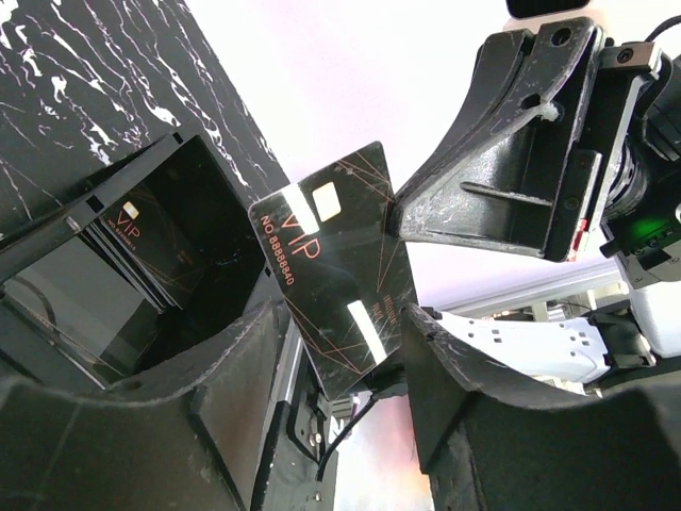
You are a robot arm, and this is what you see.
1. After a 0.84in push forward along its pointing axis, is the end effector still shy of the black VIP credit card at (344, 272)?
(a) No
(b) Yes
(a)
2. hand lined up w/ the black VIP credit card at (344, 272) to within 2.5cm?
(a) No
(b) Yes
(b)
